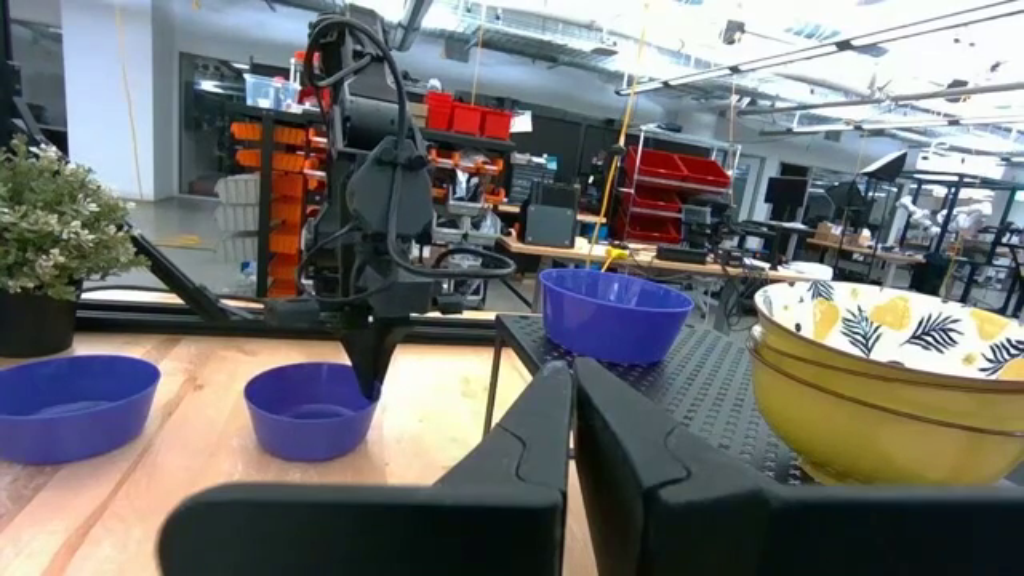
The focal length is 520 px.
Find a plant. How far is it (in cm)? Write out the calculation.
Pixel: (66, 240)
Edge pixels: (73, 164), (73, 298)
Size in pixels = 298 - 164 = 134 px
Actual size ≈ 13.4 cm
Depth = focal length * actual size / size in pixels = 520 * 13.4 / 134 = 52.0 cm
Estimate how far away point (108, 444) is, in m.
0.401
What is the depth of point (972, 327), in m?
0.250
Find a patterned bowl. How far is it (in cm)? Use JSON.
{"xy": [884, 333], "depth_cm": 27.2}
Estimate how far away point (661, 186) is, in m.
3.844
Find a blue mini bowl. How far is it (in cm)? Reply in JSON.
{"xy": [300, 399], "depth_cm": 52.2}
